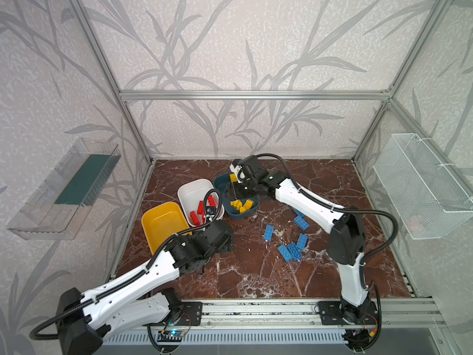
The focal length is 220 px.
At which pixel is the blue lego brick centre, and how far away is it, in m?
(270, 229), 0.940 m
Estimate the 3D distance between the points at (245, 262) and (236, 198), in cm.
29.2
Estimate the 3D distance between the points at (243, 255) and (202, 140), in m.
0.633
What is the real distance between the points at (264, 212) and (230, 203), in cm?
16.7
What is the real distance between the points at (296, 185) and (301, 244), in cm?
40.2
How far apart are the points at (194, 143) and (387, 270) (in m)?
1.056
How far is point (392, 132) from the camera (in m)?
0.990
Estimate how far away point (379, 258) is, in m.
0.884
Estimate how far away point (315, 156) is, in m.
1.275
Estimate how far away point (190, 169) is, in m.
1.189
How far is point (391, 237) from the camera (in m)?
0.509
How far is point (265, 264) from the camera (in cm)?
86.4
